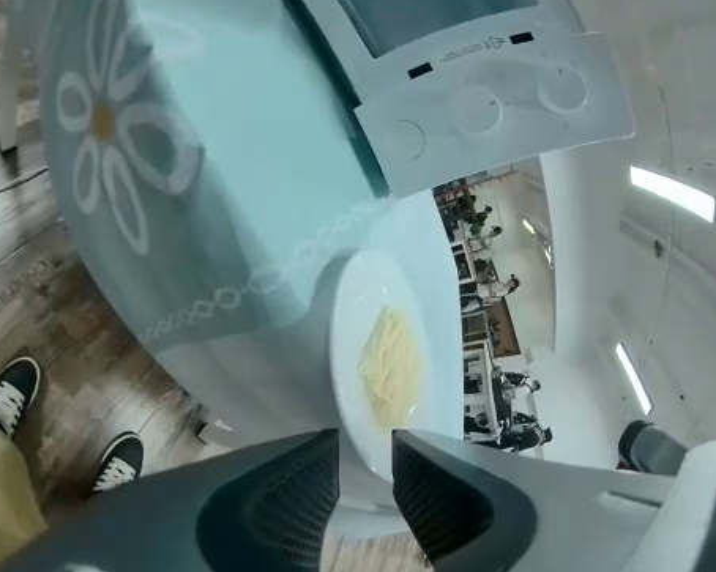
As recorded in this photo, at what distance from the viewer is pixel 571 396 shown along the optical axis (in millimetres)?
3216

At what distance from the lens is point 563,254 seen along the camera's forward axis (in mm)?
3173

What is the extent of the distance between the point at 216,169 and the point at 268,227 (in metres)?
0.03

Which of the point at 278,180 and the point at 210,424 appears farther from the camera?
the point at 210,424

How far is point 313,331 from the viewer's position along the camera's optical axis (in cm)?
10.6

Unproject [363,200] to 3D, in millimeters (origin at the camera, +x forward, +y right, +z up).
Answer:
(200, 4, 73)

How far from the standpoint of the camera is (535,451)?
9.442 feet

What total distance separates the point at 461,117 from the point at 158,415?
90.7cm

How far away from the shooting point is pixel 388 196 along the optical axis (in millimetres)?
276

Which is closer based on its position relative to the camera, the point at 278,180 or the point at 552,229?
the point at 278,180

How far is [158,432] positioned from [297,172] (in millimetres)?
816

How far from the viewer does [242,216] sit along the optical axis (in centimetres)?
9.0

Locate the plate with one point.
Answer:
(354, 315)

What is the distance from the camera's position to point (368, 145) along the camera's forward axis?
0.831 ft

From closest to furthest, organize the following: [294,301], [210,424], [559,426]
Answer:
[294,301], [210,424], [559,426]

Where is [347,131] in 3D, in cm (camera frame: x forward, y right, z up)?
(21.0, -1.0, 14.7)

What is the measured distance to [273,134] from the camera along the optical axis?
0.385ft

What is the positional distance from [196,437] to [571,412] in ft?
17.43
